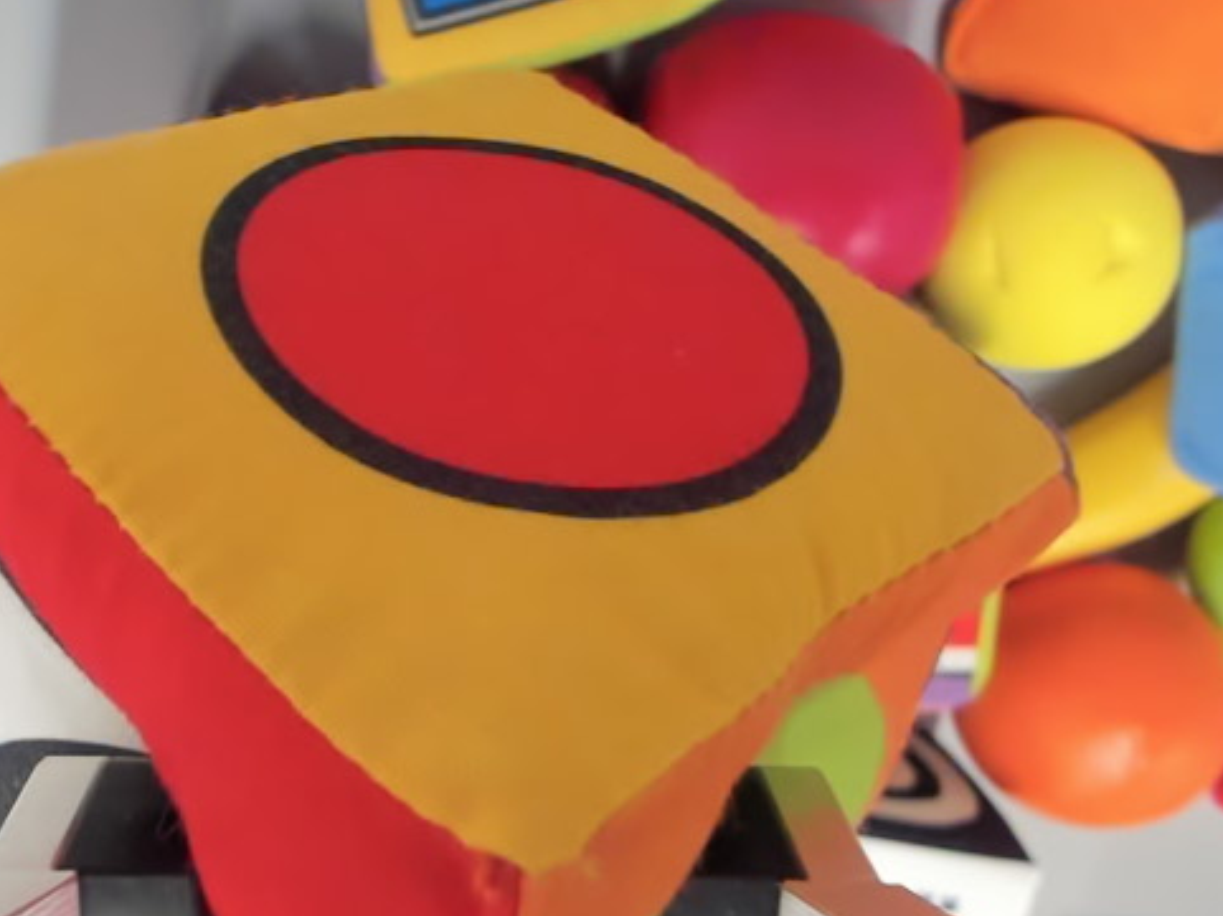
- Would the yellow ball at (1061, 262) make it through a 0.03 metres-wide passage? True or false?
- false
- The yellow ball at (1061, 262) is how far from the orange ball at (1105, 714)?
- 0.116 metres
